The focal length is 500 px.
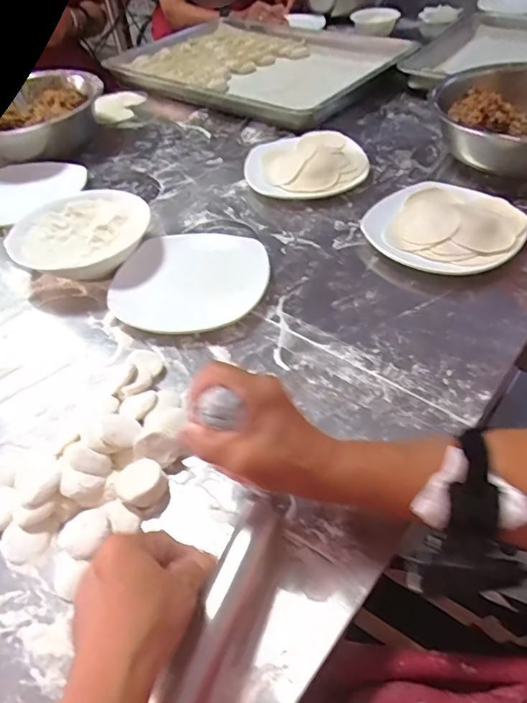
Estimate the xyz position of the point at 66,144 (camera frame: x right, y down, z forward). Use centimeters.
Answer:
(-34.7, -36.5, 87.4)

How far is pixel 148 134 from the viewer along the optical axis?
0.913 m

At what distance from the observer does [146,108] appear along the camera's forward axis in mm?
1049

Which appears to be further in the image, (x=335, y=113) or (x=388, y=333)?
(x=335, y=113)

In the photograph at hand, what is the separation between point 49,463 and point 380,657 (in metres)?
0.318

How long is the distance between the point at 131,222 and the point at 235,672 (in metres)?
0.497

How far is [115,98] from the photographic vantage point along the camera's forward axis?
104.2 centimetres

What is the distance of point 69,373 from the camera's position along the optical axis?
0.521m

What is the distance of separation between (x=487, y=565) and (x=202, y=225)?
21.12 inches

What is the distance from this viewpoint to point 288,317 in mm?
554

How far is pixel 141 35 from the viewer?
4.994 feet

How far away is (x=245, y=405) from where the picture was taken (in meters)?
0.330

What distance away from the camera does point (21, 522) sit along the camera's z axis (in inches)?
15.63

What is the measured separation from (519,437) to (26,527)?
376mm

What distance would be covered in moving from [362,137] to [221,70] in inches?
15.81

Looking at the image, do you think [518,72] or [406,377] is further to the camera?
[518,72]

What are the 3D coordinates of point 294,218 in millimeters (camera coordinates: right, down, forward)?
(43, -184, 688)

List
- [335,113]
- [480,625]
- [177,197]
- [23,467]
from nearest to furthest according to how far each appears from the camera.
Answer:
1. [480,625]
2. [23,467]
3. [177,197]
4. [335,113]

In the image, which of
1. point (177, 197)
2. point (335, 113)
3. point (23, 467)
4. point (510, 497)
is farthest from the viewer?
point (335, 113)

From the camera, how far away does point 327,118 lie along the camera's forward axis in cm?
83.3

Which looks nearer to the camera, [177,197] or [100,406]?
[100,406]

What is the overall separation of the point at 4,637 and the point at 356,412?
0.326 m

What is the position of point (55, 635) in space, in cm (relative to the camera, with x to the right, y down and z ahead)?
(-14.8, 20.1, 35.2)
